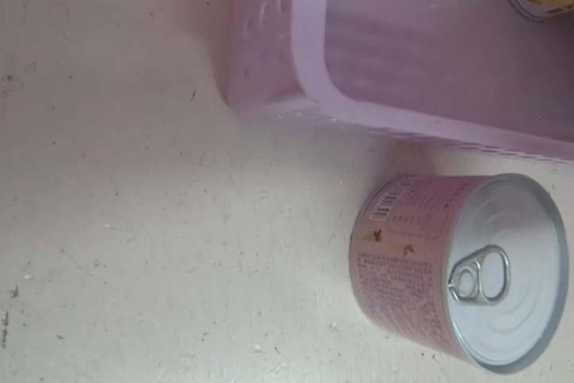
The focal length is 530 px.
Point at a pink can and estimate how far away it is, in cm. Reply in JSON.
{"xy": [457, 243], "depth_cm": 20.1}
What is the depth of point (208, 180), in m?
0.21
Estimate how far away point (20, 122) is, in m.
0.18
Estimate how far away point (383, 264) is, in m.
0.22
